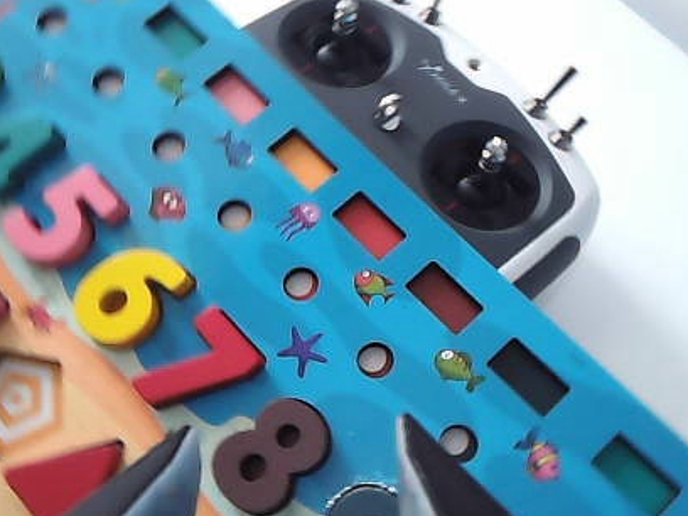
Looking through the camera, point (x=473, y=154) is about 0.31 m away.
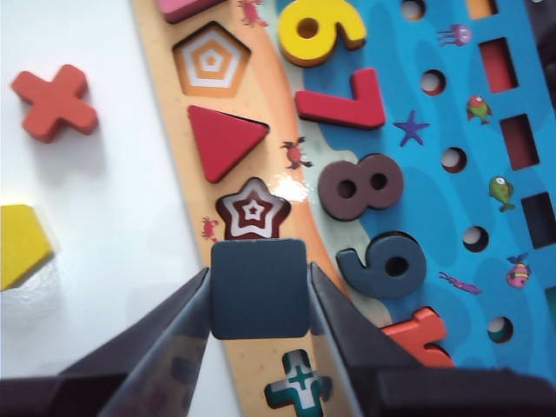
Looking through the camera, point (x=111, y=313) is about 0.18 m away.
